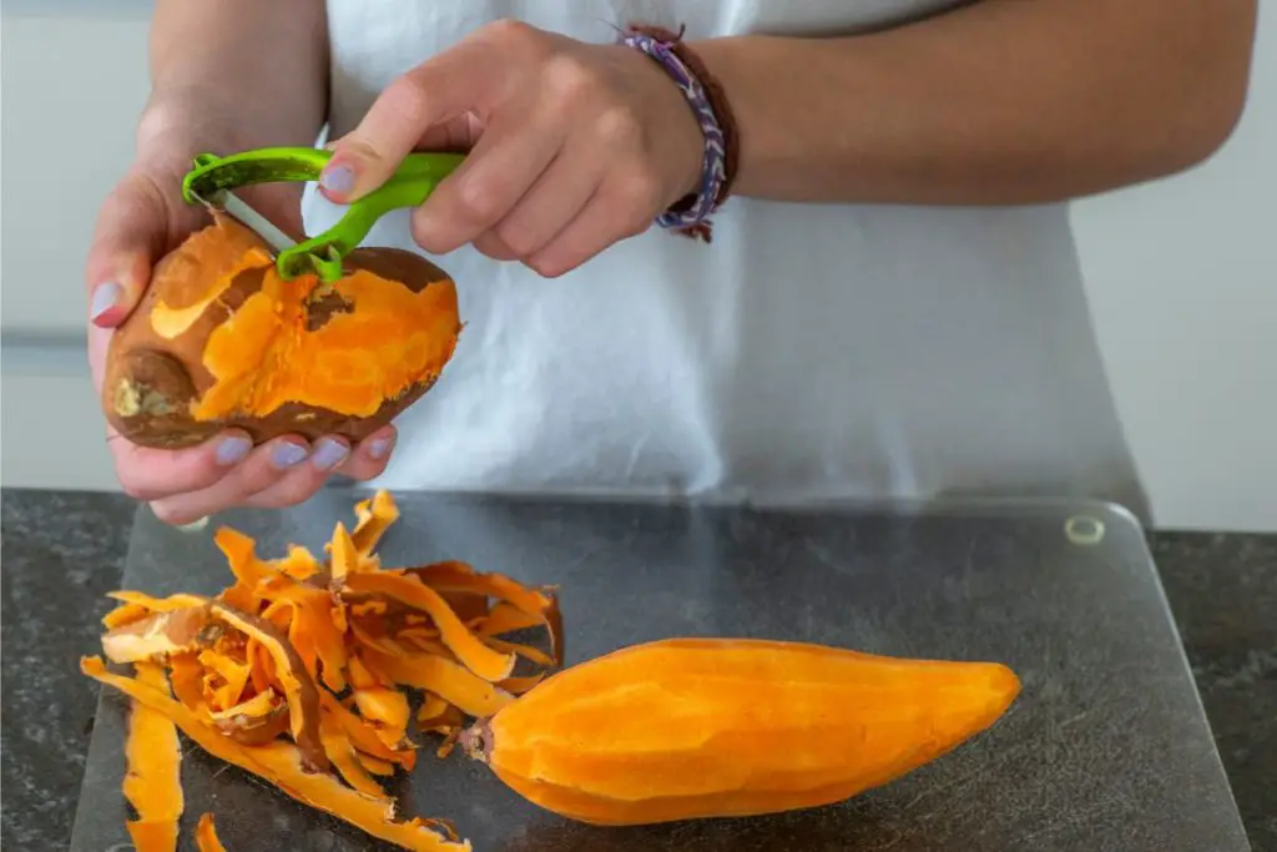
(1) I'm trying to figure out if the peeled sweet potato at (730,727) or point (575,397) is closer to the camera. Which? Reply in plain English.
Solution: Should be the peeled sweet potato at (730,727).
(2) In this picture, how far from the camera is the sweet potato at (276,343)? Reply in plain English.
Solution: The camera is 29.1 inches from the sweet potato at (276,343).
(3) Depth reading at the braided bracelet at (707,121)? Reply in plain English.
Solution: Approximately 31.5 inches.
(4) How far is the vegetable peeler at (307,169) from where the picture was taken? Reply in plain English.
Solution: Depth: 27.5 inches.
(5) The sweet potato at (276,343) is how far from point (470,221)? Reply in plain English.
Solution: It comes to 2.9 inches.
(6) Is point (1036,308) less than 20 inches from the camera?
Solution: No
(7) Where along the depth axis is point (470,221), counting from the camera? Reply in plain English.
Solution: Roughly 28.9 inches.
